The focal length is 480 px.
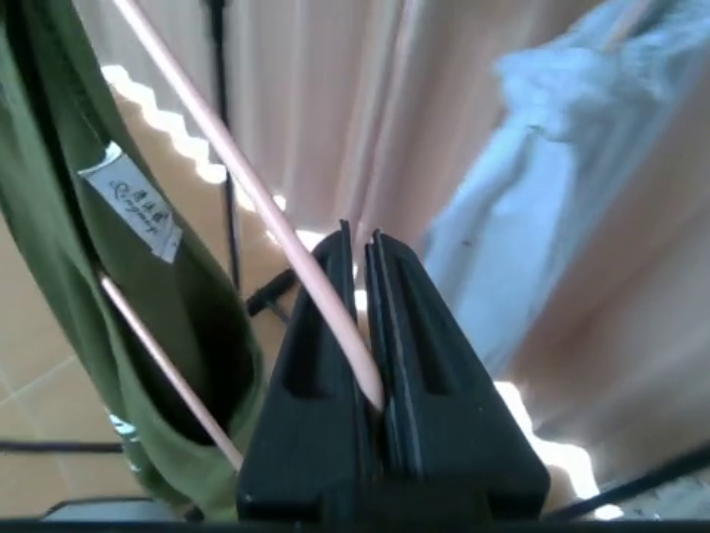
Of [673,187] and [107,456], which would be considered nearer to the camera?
[673,187]

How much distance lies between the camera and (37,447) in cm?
97.3

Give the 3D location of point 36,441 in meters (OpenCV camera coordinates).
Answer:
(-0.681, 0.375, 0.980)

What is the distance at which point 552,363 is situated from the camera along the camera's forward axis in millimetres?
992

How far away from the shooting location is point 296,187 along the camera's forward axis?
1.113 meters

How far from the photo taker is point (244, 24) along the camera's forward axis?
36.17 inches

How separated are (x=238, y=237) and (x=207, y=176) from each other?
26.3 centimetres

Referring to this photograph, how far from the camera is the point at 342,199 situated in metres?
1.085

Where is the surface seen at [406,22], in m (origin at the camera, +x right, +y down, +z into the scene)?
(0.075, -0.363, 0.724)

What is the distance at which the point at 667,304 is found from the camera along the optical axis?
766 millimetres

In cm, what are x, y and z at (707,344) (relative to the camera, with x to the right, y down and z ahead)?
(52.9, 11.7, 75.1)

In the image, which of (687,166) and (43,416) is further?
(43,416)

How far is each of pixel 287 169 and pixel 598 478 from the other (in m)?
0.894

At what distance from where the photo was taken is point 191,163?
1403 millimetres

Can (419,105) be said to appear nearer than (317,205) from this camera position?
Yes

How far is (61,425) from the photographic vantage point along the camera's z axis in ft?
3.310

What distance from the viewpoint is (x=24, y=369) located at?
107.0 centimetres

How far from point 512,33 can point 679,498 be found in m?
0.690

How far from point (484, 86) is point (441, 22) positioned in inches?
4.45

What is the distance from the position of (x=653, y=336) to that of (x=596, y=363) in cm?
12.8

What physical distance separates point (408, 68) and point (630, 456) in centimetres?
75.4
